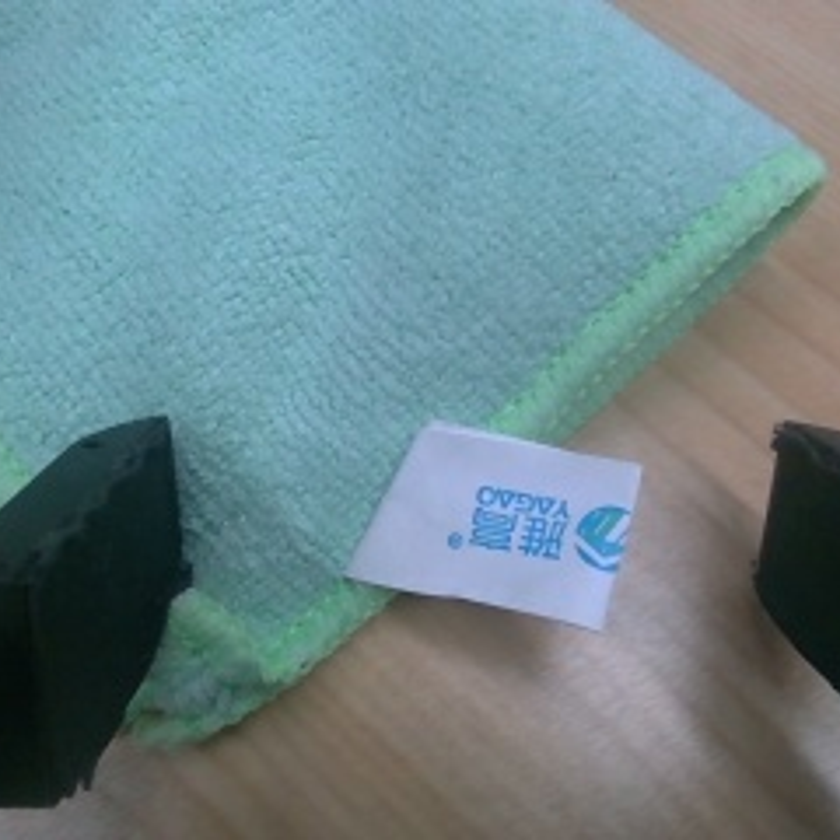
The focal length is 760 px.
Is the small white tag at pixel (502, 523) more than 30 millimeters in width?
Options: No | Yes
No
how long the small white tag at pixel (502, 523) in real life
Options: 58 millimeters | 27 millimeters
27 millimeters
